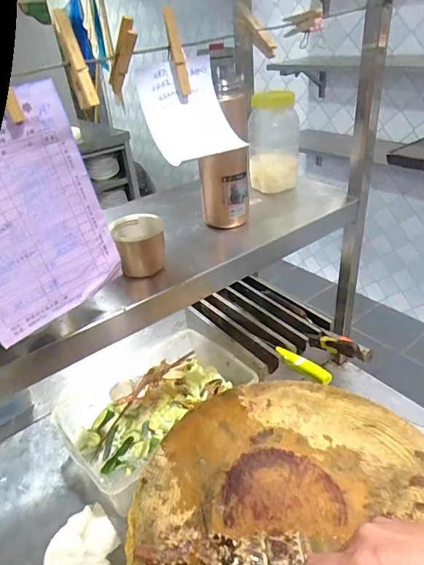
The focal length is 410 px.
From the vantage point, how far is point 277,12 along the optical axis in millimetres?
1994

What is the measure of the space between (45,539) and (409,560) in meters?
0.532

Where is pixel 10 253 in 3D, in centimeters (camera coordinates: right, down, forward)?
(-16.8, -2.5, 34.1)

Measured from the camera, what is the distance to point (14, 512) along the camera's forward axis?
64.3 centimetres

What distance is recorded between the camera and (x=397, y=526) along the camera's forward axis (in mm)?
328

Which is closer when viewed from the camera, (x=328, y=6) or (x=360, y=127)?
(x=360, y=127)

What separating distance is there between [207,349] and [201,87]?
1.785 feet

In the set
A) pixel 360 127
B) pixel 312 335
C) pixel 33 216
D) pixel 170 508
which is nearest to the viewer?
pixel 33 216

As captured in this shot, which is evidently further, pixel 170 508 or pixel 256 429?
pixel 256 429

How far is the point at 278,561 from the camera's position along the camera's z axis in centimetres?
38.8

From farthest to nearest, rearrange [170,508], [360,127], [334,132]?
[334,132], [360,127], [170,508]

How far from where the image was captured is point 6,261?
0.341 metres

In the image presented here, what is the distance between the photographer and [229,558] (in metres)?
0.391

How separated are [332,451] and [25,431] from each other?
0.570 meters

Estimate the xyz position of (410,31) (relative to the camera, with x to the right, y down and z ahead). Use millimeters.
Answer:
(713, -902, 1465)

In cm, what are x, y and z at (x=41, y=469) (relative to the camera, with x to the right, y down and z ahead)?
(-29.5, 32.3, 70.3)

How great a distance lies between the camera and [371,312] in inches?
83.28

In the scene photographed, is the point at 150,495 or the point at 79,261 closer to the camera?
the point at 79,261

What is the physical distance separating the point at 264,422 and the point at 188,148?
15.80 inches

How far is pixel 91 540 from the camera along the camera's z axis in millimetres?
589

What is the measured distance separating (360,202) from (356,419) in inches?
13.33

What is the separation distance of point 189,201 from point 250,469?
44.8 cm

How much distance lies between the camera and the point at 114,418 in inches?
29.40
